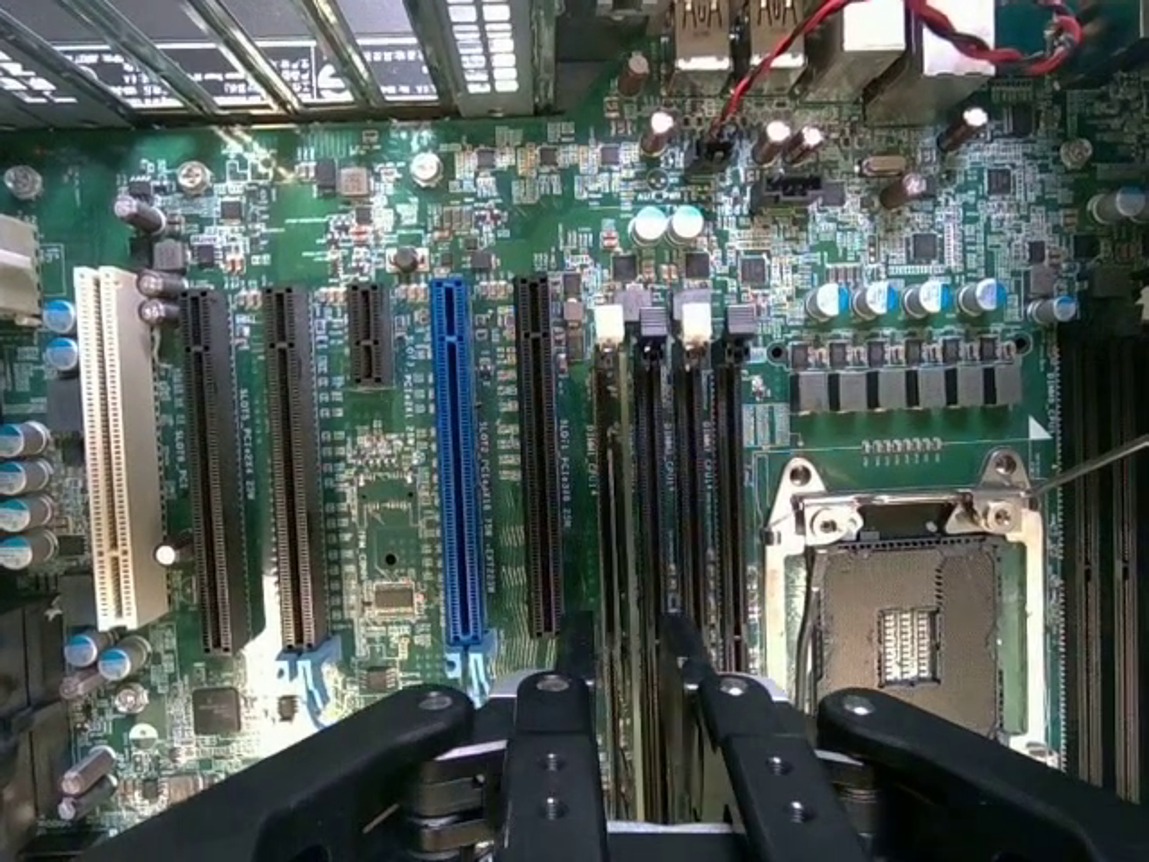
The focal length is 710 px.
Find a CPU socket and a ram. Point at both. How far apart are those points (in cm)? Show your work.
CPU socket: at (907, 620), depth ≈ 18.8 cm
Ram: at (616, 521), depth ≈ 18.5 cm
Difference across the image ≈ 8.3 cm
Depth difference = 18.8 − 18.5 = 0.3 cm
Straight-line distance = √(difference across the image² + depth difference²) = √(8.3² + 0.3²) = 8.3 cm
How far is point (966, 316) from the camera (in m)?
0.188
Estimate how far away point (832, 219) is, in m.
0.186
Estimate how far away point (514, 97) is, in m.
0.172
